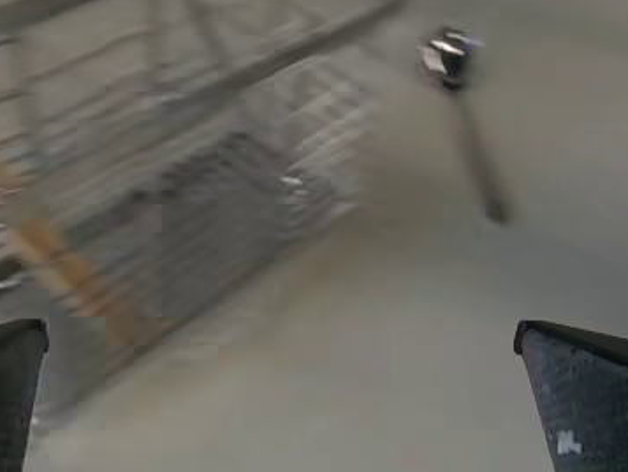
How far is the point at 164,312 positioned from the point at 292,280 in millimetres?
71

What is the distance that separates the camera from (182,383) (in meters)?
0.30

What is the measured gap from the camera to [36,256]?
245 millimetres

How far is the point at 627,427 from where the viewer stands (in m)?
0.08

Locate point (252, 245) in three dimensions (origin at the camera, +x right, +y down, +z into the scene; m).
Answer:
(-0.032, 0.005, 0.349)

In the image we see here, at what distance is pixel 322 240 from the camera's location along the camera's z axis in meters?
0.38

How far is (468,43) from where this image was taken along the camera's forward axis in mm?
487

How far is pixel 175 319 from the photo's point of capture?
32.1cm

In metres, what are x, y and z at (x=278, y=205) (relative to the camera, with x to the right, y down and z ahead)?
(-0.019, -0.015, 0.354)

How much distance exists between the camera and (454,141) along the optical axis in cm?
45.0

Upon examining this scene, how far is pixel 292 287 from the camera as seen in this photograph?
1.149ft

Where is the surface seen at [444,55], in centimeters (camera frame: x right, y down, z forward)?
(8.4, -11.9, 48.3)

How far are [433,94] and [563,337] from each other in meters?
0.40

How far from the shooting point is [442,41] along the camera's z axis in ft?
1.60
